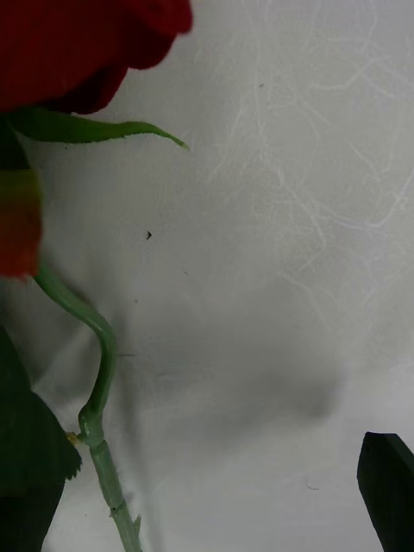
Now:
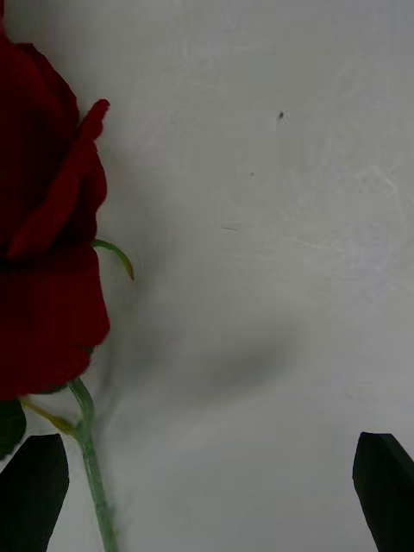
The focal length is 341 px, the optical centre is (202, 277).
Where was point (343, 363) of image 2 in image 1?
[285, 462]
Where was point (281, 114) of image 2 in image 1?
[149, 234]
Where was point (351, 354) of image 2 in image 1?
[292, 454]
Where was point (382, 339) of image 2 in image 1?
[325, 436]
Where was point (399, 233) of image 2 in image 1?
[325, 336]
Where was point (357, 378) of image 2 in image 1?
[304, 473]
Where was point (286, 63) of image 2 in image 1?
[140, 176]
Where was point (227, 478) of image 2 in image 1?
out of view
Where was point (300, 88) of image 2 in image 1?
[165, 202]
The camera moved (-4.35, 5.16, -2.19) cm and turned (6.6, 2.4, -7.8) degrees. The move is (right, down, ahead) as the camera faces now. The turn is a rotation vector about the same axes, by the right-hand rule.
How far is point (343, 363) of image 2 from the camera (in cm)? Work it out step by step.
In image 1: (285, 462)
Lens distortion: small
With the camera's turn undone = (285, 462) rotated by (-6.6, -2.4, 7.8) degrees = (245, 524)
Shift in y = 524 - 363 = 161 px
Pixels from centre = 524 - 277 = 247 px
Depth = (focal length * move down - pixels from centre * move ahead) / shift = (341 * 5.16 - 247 * (-2.19)) / 161 = (1759.56 - (-540.93)) / 161 = 2300.49 / 161 = 14.3 cm
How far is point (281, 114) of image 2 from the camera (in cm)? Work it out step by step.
In image 1: (149, 234)
Lens distortion: small
With the camera's turn undone = (149, 234) rotated by (-6.6, -2.4, 7.8) degrees = (139, 265)
Shift in y = 265 - 114 = 151 px
Pixels from centre = 265 - 277 = -12 px
Depth = (focal length * move down - pixels from centre * move ahead) / shift = (341 * 5.16 - (-12) * (-2.19)) / 151 = (1759.56 - 26.28) / 151 = 1733.28 / 151 = 11.5 cm
